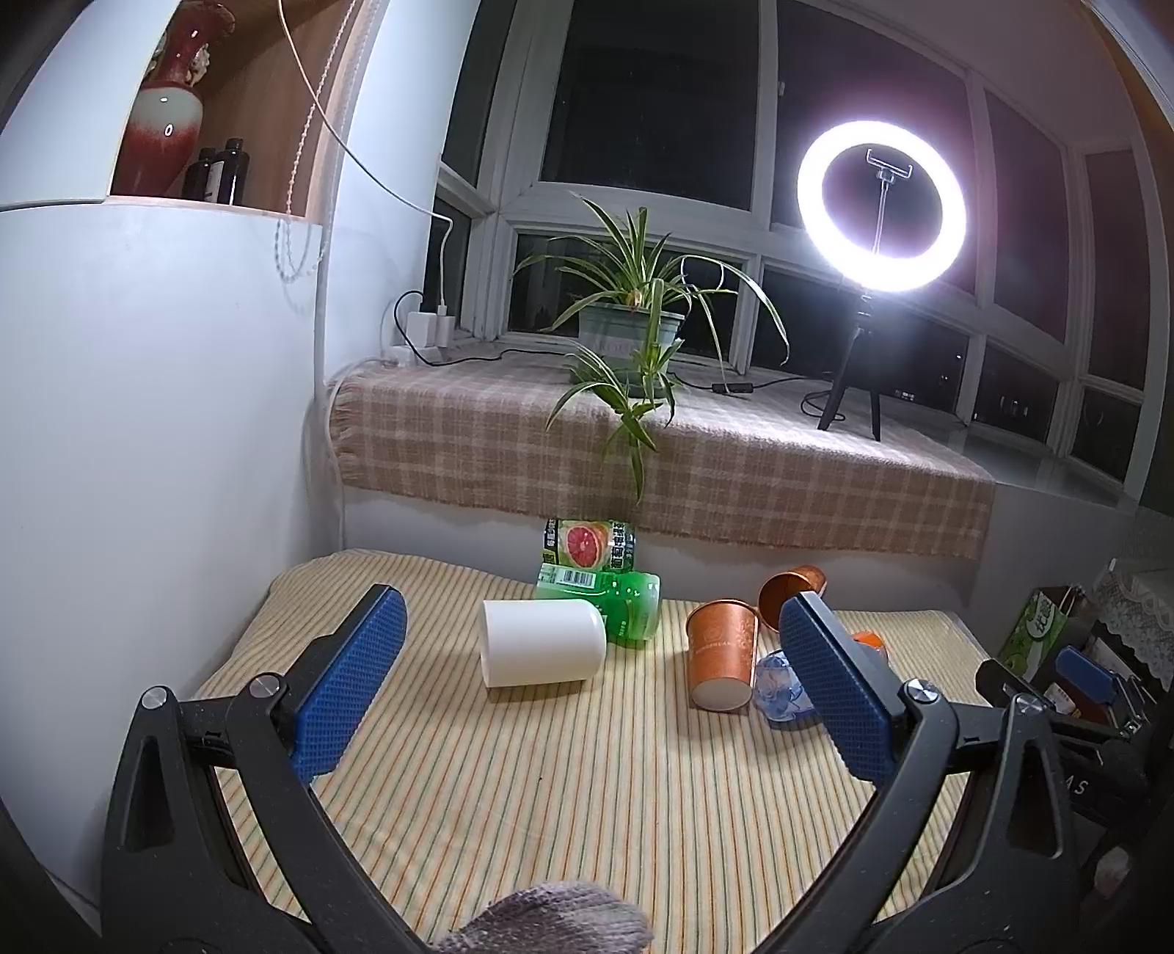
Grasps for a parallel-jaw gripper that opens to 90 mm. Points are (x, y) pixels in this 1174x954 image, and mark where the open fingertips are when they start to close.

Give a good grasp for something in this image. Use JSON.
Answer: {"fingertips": [[679, 647], [763, 656]]}

